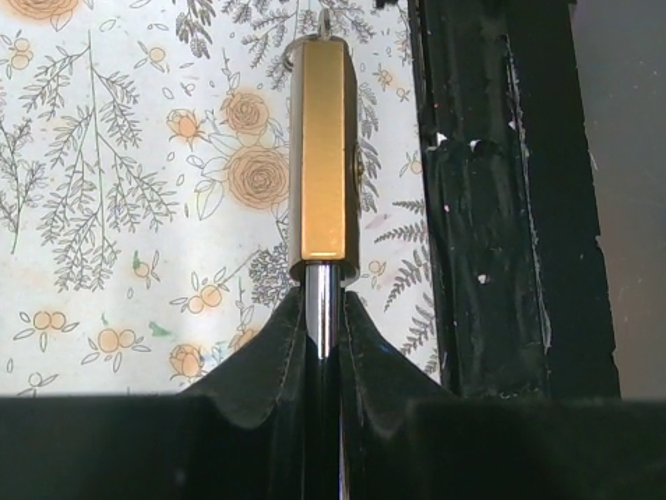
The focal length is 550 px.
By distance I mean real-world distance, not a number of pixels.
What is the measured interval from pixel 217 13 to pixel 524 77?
0.717ft

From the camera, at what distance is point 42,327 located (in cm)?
29.7

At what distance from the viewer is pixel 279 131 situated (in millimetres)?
342

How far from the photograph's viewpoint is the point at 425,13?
0.38 meters

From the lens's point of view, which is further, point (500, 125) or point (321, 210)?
point (500, 125)

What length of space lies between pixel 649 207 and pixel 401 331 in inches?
8.57

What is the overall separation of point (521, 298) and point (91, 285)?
27.0cm

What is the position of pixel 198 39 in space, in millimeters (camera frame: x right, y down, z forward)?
(-84, -131, 337)

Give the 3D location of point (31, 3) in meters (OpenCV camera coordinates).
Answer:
(-0.179, -0.146, 0.316)

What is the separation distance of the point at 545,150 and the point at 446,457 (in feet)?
1.27

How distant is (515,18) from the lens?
39.6 cm

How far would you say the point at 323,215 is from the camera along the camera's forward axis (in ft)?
0.34

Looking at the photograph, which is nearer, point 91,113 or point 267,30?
point 91,113

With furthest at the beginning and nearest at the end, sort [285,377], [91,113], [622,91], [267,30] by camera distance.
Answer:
[622,91] > [267,30] > [91,113] > [285,377]

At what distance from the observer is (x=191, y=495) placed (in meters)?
0.04

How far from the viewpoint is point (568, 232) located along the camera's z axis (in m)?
0.38

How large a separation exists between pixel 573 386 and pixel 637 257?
0.11 m

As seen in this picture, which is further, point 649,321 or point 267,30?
point 649,321

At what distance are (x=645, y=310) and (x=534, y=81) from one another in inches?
7.19

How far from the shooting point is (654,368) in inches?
15.23

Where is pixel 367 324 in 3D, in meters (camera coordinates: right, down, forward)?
(0.007, 0.015, 0.114)

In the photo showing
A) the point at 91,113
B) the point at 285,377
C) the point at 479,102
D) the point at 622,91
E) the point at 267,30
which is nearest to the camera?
the point at 285,377

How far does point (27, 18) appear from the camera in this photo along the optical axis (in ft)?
1.03
